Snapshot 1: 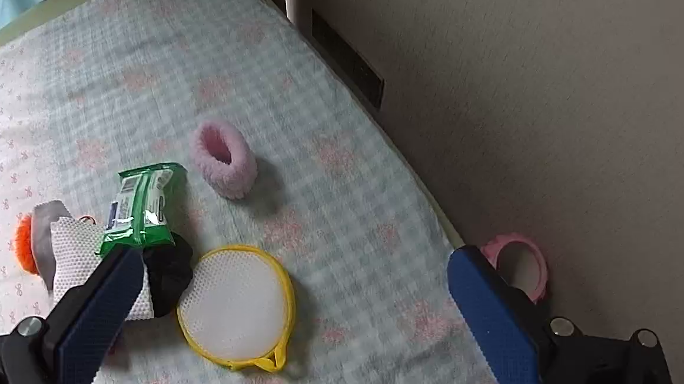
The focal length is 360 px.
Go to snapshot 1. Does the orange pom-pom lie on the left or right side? left
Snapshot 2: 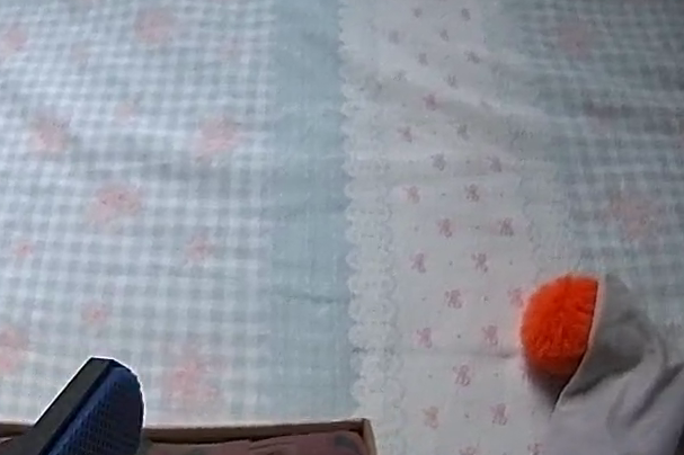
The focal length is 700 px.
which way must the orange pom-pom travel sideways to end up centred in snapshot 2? left
